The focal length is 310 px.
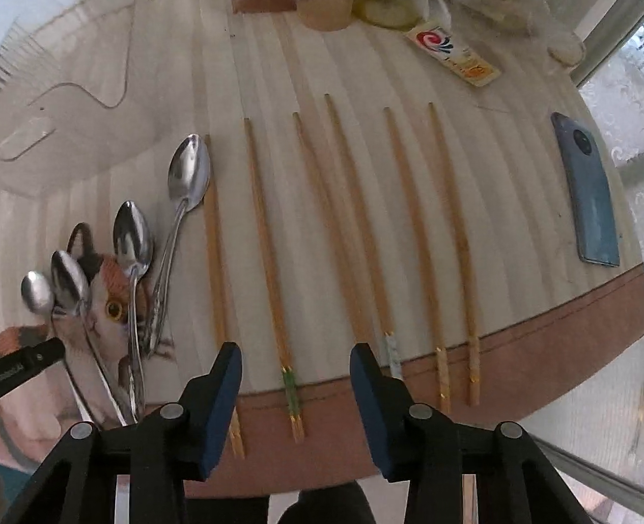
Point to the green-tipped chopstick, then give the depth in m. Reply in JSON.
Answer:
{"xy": [270, 251], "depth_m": 0.204}

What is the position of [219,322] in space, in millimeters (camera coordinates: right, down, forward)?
(-66, 39, 194)

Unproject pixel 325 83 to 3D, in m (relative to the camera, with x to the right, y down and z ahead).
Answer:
(0.005, -0.148, 0.232)

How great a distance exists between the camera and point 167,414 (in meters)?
0.07

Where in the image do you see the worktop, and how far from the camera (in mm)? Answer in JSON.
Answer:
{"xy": [399, 94], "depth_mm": 233}

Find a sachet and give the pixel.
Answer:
[453,55]

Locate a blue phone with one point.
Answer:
(588, 189)

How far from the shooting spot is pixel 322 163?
0.21 m

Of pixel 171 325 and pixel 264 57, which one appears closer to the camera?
pixel 171 325

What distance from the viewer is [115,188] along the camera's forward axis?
212 mm

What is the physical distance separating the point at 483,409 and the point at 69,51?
62.2cm

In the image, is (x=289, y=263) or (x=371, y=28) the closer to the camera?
(x=289, y=263)

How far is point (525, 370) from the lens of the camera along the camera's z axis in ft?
0.62

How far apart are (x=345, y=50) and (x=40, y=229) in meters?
0.33

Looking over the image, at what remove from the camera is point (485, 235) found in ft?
0.69

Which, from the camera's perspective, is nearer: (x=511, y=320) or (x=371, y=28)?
(x=511, y=320)

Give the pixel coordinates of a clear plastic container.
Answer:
(43,113)

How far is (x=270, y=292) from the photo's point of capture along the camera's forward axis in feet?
0.65

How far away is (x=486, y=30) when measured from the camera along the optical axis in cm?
25.8

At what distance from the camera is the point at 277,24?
250 millimetres

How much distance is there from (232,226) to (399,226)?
0.11 m

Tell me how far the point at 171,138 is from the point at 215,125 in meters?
0.04
